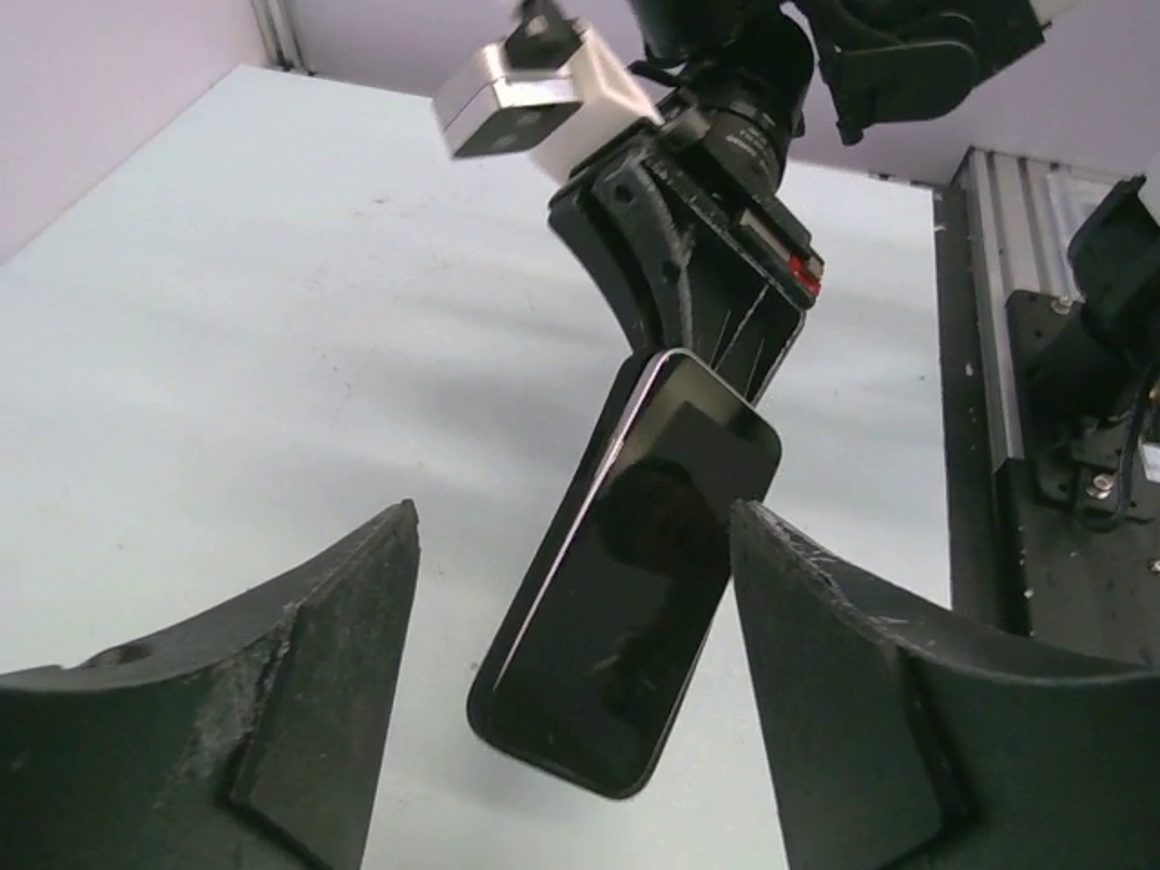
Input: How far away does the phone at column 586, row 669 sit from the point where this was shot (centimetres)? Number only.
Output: 22.1
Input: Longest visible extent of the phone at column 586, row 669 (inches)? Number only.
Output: 5.7
